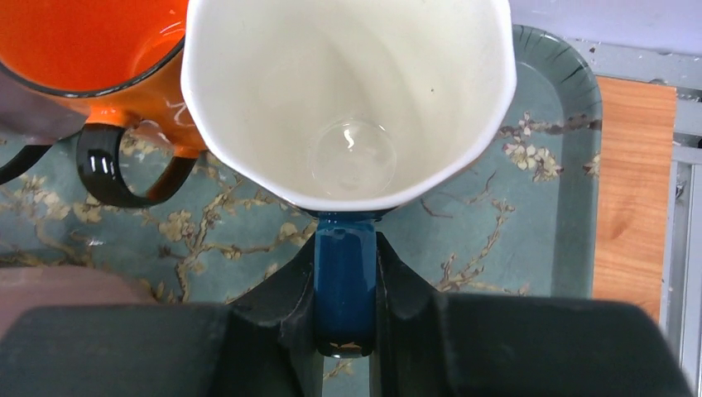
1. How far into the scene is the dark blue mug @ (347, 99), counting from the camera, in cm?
13.8
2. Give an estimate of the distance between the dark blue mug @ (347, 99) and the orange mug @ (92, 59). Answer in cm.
12.7
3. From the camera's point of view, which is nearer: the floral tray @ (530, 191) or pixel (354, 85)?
pixel (354, 85)
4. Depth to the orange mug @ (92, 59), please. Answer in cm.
16.7
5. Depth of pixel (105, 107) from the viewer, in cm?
12.1
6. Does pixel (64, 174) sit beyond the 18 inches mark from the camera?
nope
